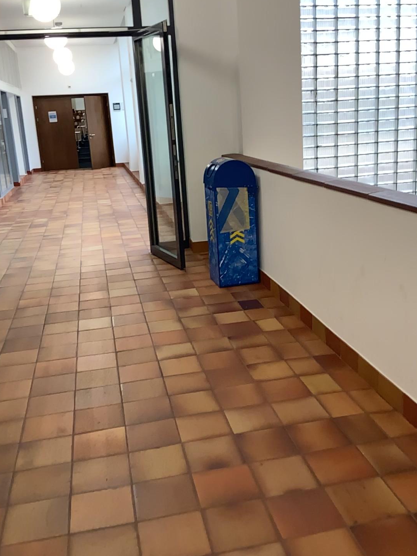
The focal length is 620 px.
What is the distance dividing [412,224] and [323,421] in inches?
40.6

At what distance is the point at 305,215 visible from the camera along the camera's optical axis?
13.6 feet

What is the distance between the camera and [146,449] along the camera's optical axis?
2.83 metres

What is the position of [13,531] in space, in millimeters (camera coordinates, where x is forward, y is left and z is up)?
(2353, 728, -945)

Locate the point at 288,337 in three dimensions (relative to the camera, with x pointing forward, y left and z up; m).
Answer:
(4.06, -0.53, -0.39)

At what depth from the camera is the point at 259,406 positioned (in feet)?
10.4

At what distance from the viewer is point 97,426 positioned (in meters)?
3.06

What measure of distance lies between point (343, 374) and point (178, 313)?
1526 millimetres

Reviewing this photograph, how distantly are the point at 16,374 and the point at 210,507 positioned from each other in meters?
1.81

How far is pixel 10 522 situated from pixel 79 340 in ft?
6.20

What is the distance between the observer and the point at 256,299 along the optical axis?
4856 millimetres

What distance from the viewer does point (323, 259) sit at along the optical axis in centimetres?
392

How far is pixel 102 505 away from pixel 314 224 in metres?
2.28

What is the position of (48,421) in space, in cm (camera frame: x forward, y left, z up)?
(316, 81, -72)

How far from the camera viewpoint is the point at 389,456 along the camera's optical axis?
2.65 meters

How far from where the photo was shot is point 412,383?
290 cm

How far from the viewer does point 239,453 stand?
9.03 ft
